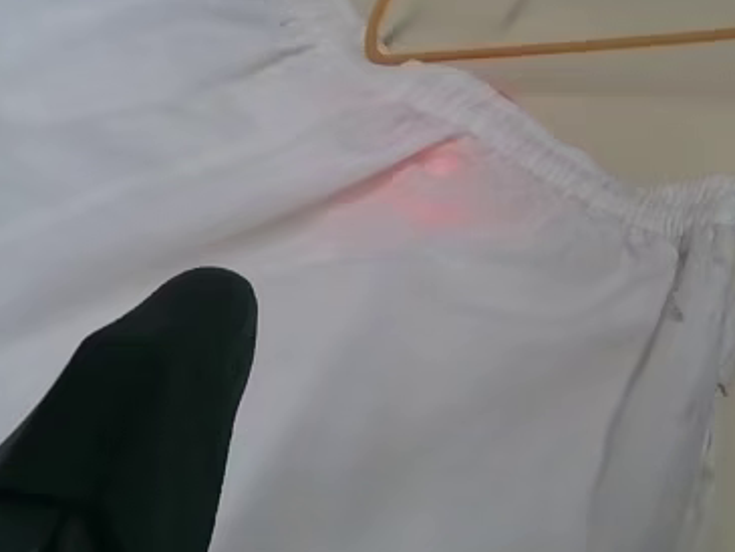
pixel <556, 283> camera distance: 23.6 centimeters
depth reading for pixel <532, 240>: 24.8 centimeters
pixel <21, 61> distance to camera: 31.5 centimeters
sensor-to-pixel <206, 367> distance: 8.6 centimeters
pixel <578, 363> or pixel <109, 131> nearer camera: Pixel <578, 363>
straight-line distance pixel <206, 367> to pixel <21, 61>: 27.2 centimeters
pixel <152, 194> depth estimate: 26.2 centimeters
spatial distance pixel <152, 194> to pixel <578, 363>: 14.4 centimeters
